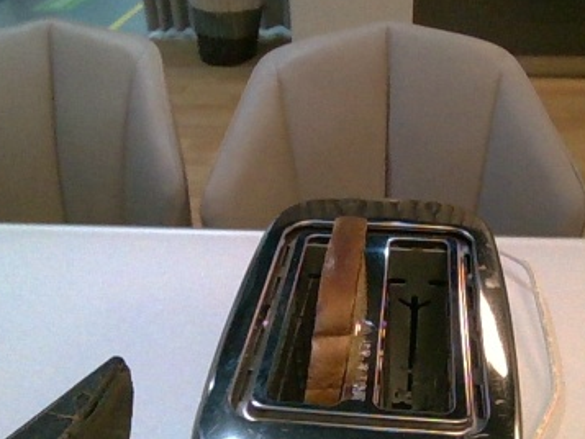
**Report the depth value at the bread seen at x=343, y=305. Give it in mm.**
Maybe 324 mm.

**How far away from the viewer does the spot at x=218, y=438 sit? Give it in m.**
The spot at x=218, y=438 sits about 0.295 m away.

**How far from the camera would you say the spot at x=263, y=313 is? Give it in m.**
Around 0.369 m.

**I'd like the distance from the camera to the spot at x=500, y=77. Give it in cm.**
Approximately 86.8 cm.

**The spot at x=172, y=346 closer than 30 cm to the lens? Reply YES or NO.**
NO

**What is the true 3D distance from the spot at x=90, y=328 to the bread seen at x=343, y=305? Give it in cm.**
approx 41.1 cm

